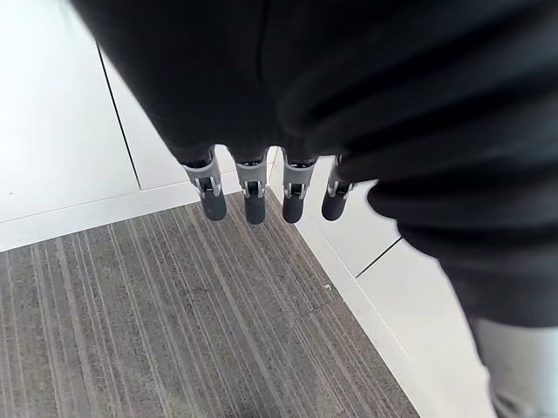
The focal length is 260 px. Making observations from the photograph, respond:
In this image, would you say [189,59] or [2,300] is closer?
[189,59]

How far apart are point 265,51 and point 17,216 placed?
0.720 meters

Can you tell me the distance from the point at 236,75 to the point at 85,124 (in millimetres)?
522

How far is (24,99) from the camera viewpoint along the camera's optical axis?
37.3 centimetres

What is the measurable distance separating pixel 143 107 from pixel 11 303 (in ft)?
2.374

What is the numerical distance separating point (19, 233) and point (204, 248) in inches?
15.23

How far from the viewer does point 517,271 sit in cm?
6.3

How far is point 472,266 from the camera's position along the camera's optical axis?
6.9cm

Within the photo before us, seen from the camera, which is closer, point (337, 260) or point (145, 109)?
point (145, 109)

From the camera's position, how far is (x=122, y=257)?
2.089ft

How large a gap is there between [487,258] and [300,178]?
0.088 m

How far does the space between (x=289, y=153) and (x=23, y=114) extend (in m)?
0.499

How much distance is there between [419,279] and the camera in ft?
1.583

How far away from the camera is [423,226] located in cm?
7.4

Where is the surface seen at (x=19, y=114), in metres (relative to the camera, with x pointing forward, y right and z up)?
(0.385, -0.391, 0.150)

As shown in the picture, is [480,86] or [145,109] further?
[145,109]

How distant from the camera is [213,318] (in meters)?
0.607

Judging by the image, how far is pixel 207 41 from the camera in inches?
2.17

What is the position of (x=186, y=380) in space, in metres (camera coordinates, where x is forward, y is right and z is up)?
(0.532, -0.200, -0.330)

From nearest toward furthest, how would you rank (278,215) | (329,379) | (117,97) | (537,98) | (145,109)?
(537,98)
(145,109)
(117,97)
(329,379)
(278,215)

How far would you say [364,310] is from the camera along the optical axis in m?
0.648

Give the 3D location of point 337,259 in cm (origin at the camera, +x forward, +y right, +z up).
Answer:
(67.5, 13.4, -11.0)

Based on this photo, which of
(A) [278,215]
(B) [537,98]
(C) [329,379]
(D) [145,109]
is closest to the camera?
(B) [537,98]
